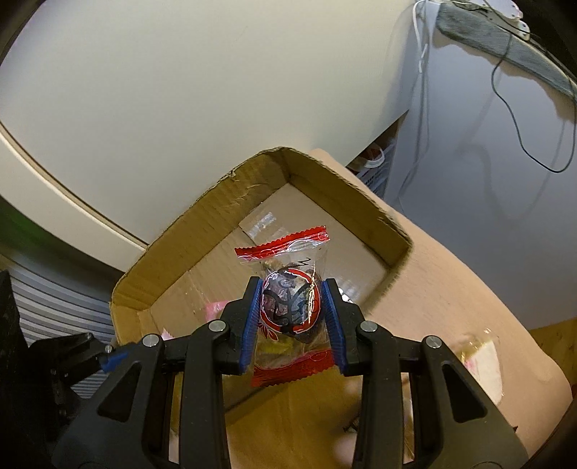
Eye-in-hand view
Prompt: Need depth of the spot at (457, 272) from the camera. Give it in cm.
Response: approx. 17.7 cm

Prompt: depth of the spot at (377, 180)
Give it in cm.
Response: approx. 69.9 cm

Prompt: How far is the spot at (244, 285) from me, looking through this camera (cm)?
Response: approx. 21.9 cm

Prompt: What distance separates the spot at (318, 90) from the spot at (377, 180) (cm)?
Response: approx. 51.8 cm

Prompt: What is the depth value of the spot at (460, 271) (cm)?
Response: approx. 17.6 cm

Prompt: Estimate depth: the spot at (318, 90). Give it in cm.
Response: approx. 25.0 cm

